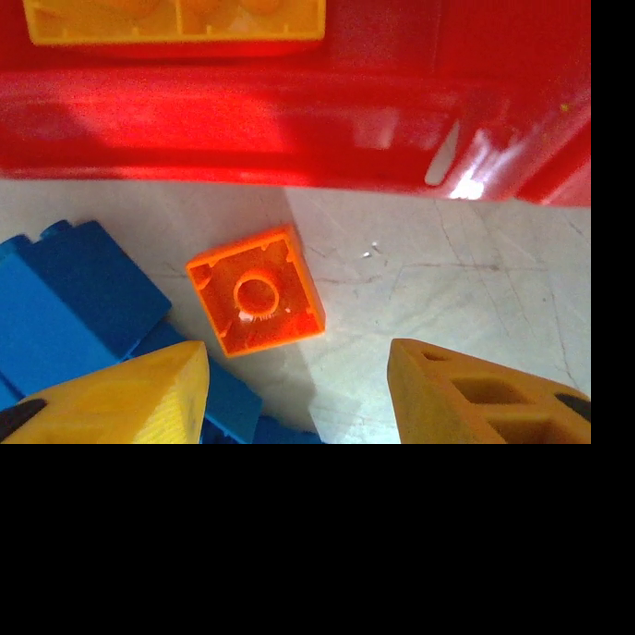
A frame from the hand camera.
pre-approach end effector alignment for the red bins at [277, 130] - 0.4 centimeters left, 5.9 centimeters up
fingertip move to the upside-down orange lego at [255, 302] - 1.2 centimeters left, 0.5 centimeters up, 1.7 centimeters forward
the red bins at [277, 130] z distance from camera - 6.4 centimeters
